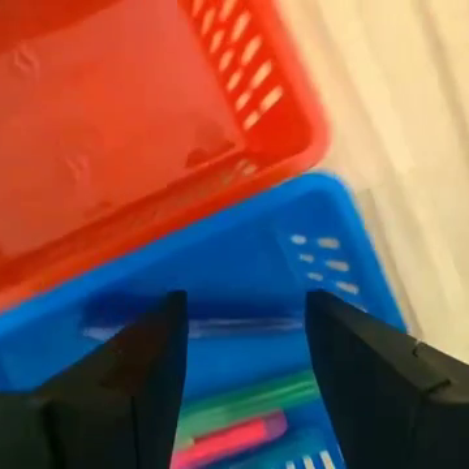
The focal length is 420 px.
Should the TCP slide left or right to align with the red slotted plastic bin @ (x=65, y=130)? From what I can see, left.
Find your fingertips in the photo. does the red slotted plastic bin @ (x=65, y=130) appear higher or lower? The red slotted plastic bin @ (x=65, y=130) is higher in the photo.
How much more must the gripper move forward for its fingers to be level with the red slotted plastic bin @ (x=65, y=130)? 6.3 cm from the fingertips.
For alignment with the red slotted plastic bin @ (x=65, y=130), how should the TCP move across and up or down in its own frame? Move 6.5 cm left and 4.0 cm up.
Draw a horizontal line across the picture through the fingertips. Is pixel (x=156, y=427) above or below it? In the picture, pixel (x=156, y=427) is below the fingertips.
